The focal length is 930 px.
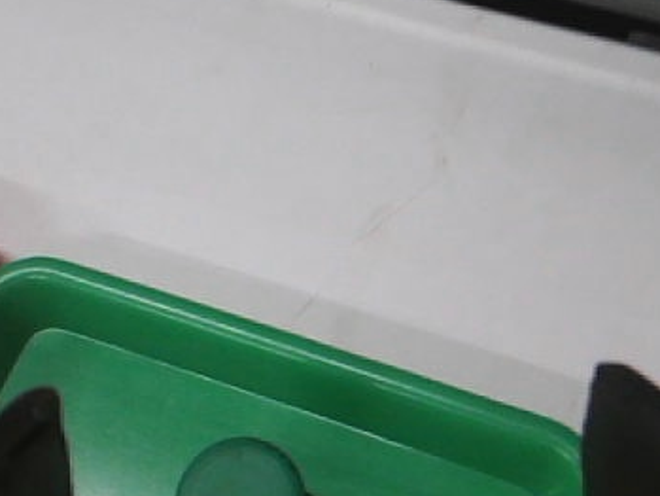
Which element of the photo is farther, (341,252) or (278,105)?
(278,105)

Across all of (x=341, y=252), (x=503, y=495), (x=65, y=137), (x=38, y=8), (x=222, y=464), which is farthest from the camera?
(x=38, y=8)

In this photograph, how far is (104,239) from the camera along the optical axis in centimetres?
39.5

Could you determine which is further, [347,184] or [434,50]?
[434,50]

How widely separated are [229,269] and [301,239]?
33mm

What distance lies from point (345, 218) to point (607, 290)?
0.111m

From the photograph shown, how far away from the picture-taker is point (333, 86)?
0.427 meters

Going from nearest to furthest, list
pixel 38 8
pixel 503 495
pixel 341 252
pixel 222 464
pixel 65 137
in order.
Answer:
pixel 222 464 < pixel 503 495 < pixel 341 252 < pixel 65 137 < pixel 38 8

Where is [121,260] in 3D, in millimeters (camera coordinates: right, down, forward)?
(-87, 5, 390)

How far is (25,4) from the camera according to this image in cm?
44.9

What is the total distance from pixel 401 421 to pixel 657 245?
135 millimetres

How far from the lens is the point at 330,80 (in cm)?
42.8

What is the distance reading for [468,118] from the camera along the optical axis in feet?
1.374

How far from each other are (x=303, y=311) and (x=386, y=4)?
0.162m

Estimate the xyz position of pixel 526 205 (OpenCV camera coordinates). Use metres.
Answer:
(0.084, -0.018, 0.400)

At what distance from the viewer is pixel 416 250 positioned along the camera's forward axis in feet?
1.283

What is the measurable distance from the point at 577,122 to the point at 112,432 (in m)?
0.238

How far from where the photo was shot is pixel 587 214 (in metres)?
0.398

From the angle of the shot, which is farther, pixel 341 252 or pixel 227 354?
pixel 341 252

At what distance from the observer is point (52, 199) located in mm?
404

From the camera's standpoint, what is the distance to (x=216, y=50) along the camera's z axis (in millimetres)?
436

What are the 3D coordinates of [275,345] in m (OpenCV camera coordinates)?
(-0.020, 0.036, 0.346)
